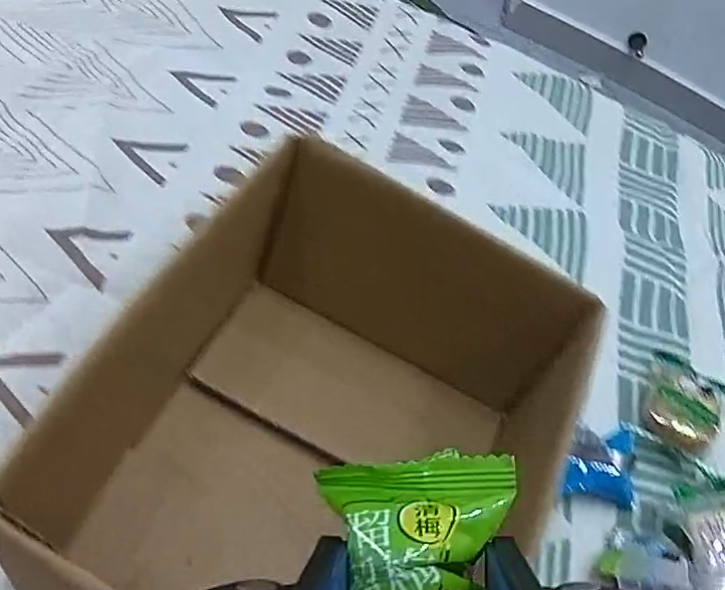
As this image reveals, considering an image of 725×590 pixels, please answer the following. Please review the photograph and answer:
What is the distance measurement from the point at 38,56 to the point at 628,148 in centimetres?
44.8

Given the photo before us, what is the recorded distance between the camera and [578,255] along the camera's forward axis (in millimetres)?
476

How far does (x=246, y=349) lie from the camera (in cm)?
34.8

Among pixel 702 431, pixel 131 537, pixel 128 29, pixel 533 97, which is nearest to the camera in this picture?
pixel 131 537

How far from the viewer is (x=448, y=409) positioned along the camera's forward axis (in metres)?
0.361

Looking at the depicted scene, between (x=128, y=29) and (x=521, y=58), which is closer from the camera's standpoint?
(x=128, y=29)

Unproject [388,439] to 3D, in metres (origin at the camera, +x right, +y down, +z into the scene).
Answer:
(0.012, 0.067, 0.341)

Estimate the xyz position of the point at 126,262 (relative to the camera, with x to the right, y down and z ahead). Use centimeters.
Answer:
(-12.0, -1.8, 36.7)

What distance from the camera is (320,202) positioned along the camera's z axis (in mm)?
331

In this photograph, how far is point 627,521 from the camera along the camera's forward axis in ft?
1.201

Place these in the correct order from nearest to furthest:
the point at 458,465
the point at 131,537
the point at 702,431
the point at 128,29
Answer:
the point at 458,465 < the point at 131,537 < the point at 702,431 < the point at 128,29

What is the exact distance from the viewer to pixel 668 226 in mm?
531

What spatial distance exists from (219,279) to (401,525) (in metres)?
0.193

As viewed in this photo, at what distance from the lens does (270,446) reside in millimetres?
323

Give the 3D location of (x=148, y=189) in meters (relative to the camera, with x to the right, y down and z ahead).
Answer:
(-0.119, -0.060, 0.402)

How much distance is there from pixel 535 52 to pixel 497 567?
1.542 metres

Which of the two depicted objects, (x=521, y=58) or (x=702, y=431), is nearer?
(x=702, y=431)

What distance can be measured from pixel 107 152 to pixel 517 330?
0.824 feet

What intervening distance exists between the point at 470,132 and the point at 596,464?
0.262 metres

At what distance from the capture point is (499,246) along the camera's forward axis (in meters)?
0.308

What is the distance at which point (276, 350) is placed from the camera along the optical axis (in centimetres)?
35.2

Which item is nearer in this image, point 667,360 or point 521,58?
point 667,360

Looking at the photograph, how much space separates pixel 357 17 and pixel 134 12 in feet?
0.567
